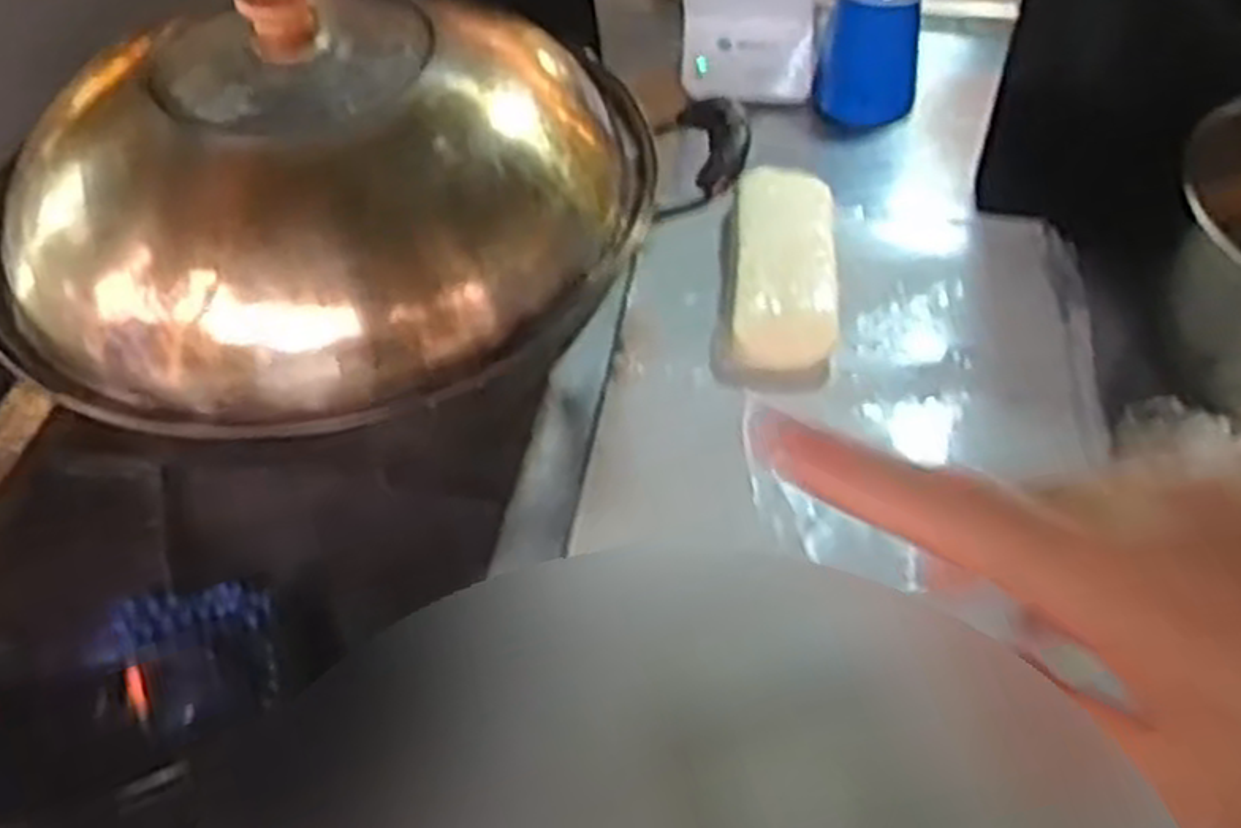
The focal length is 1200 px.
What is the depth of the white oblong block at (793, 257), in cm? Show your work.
Opposite edges: (786, 168), (785, 375)
True size ≈ 14.9 cm
Apparent size = sqrt((786 - 785)^2 + (375 - 168)^2) = 207 px
Distance = focal length * true size / apparent size = 1200 * 14.9 / 207 = 86.4 cm
